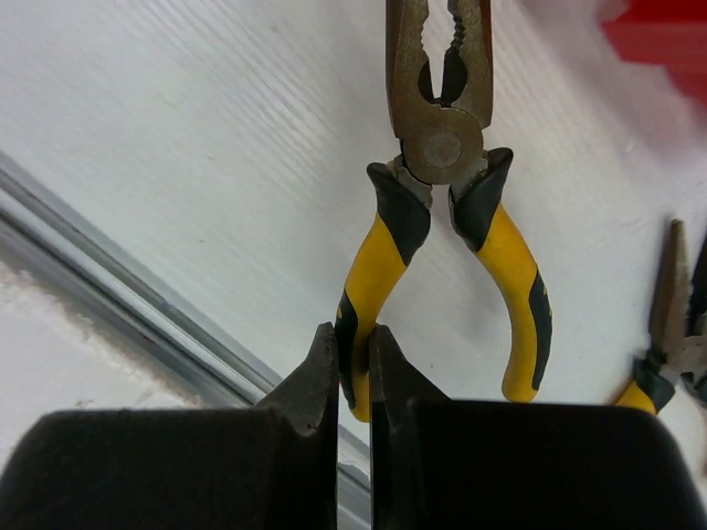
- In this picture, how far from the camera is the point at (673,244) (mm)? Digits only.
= 162
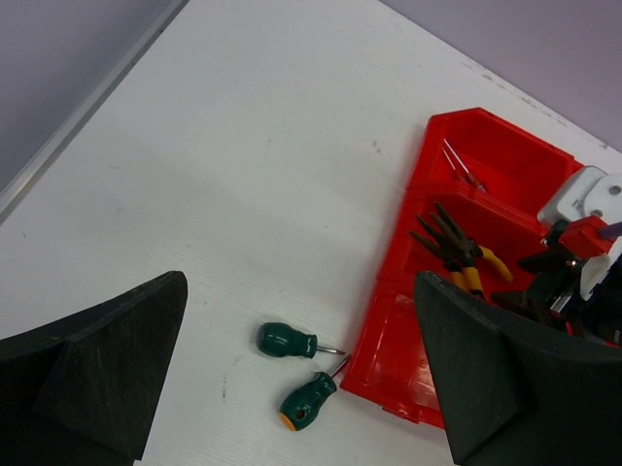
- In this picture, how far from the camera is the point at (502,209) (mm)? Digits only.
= 422
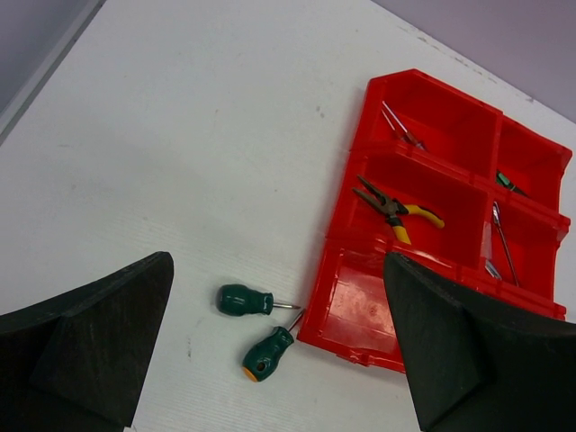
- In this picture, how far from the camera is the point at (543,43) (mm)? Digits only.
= 540
